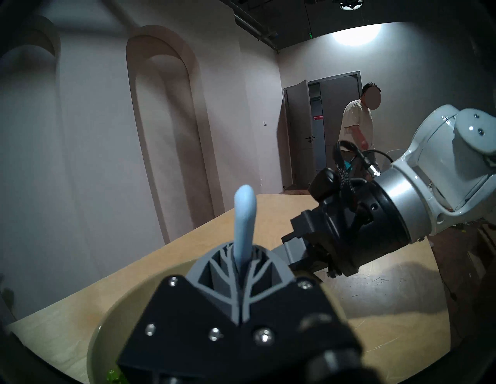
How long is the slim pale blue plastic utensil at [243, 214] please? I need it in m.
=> 0.046 meters.
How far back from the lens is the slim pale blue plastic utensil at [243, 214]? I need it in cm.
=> 8.7 centimeters or so.
